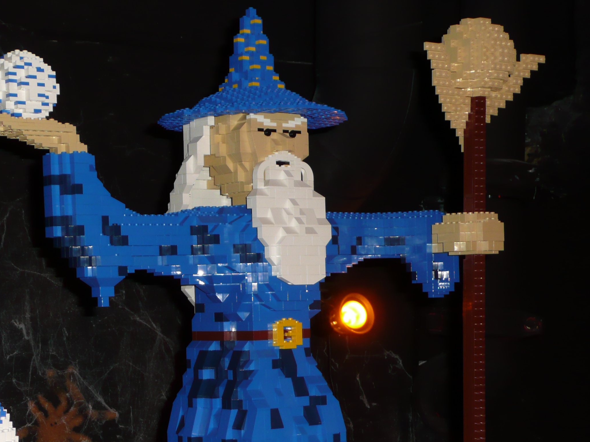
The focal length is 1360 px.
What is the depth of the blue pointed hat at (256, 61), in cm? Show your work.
Endpoints: (160, 119), (347, 118)
Actual size ~ 19.3 cm
Size in pixels = sqrt((347 - 160)**2 + (119 - 118)**2) = 187 px
Depth = focal length * actual size / size in pixels = 1360 * 19.3 / 187 = 140.4 cm
